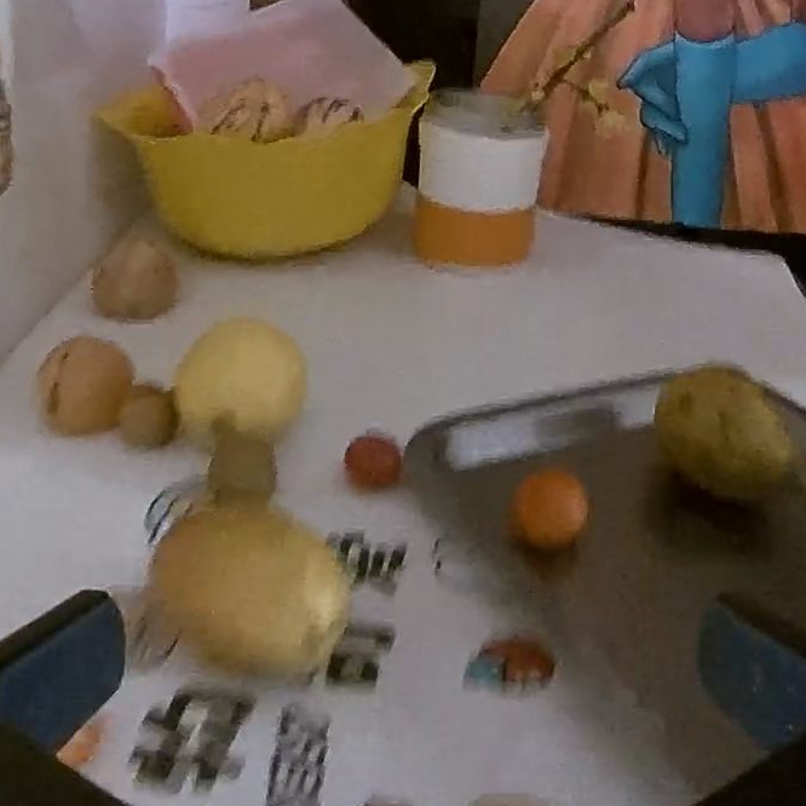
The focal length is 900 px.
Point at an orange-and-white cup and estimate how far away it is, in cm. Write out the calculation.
Pixel: (479, 173)
Endpoints: (475, 266), (486, 95)
Size in the image = √((486 − 475)² + (266 − 95)²) = 171 px
Physical size ≈ 11.1 cm
Distance = focal length × physical size ÷ size in the image = 900 × 11.1 ÷ 171 = 58.4 cm
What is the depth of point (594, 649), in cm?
28.8
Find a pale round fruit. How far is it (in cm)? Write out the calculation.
Pixel: (252, 588)
Endpoints: (166, 536), (334, 646)
Size in the image = √((334 − 166)² + (646 − 536)²) = 201 px
Physical size ≈ 6.0 cm
Distance = focal length × physical size ÷ size in the image = 900 × 6.0 ÷ 201 = 26.9 cm
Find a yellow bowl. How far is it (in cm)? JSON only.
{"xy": [224, 195], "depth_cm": 51.2}
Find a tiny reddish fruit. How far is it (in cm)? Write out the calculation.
Pixel: (547, 512)
Endpoints: (550, 470), (550, 551)
Size in the image = 551 − 470 = 81 px
Physical size ≈ 3.1 cm
Distance = focal length × physical size ÷ size in the image = 900 × 3.1 ÷ 81 = 34.4 cm
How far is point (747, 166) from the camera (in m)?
0.951
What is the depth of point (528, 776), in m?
0.243
